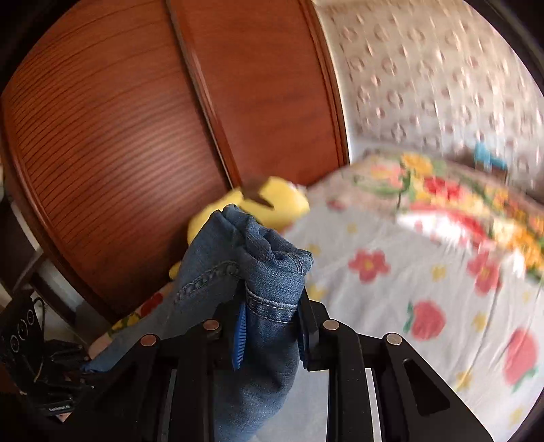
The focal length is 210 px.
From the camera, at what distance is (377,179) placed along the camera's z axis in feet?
2.760

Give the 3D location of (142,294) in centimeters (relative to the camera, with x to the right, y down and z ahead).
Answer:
(-48.4, 23.8, 68.8)

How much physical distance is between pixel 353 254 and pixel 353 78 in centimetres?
197.0

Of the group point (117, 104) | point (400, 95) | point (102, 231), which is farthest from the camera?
point (400, 95)

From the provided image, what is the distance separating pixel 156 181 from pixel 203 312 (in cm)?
62.5

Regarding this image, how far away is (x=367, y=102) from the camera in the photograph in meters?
1.513

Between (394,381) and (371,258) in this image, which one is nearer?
(394,381)

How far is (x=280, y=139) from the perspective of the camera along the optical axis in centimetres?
82.5

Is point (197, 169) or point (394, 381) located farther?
point (197, 169)

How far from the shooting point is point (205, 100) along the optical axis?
0.574 metres

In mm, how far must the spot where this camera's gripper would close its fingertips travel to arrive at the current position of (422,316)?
168

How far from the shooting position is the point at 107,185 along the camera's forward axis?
0.500 metres

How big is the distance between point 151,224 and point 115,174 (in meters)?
0.216

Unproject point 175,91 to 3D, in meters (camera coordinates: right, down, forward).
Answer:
(-0.302, -0.457, 0.524)

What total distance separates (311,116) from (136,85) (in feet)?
2.523

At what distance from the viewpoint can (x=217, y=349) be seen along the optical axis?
0.067 meters

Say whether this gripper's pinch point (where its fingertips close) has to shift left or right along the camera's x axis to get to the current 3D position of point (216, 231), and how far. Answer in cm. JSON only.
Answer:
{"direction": "left", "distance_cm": 3.7}

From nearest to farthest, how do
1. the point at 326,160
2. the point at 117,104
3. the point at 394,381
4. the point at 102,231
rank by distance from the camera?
the point at 394,381 → the point at 117,104 → the point at 102,231 → the point at 326,160

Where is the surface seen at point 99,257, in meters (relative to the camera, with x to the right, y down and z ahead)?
(-0.572, 0.086, 0.545)

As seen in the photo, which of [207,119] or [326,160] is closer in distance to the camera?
[207,119]

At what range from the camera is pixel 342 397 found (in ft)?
0.137

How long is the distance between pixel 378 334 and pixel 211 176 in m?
0.710

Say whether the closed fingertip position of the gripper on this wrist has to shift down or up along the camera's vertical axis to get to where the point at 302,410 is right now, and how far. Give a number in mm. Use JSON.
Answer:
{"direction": "down", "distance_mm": 115}

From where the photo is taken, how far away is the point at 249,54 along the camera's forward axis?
0.587 m

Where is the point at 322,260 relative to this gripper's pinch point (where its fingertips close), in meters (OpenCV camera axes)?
(0.068, -0.001, 0.132)

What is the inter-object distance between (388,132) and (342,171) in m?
1.140

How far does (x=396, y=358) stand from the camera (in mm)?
53
